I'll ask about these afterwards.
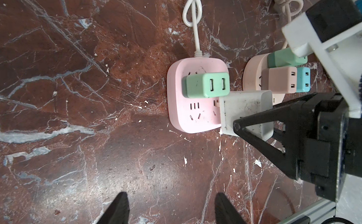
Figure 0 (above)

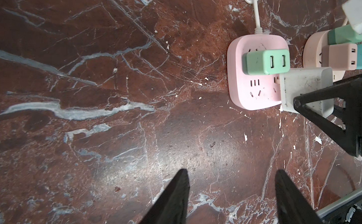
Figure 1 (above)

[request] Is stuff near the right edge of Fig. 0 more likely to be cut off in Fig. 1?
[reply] Yes.
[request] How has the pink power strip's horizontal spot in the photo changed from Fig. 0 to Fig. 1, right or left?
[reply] Right.
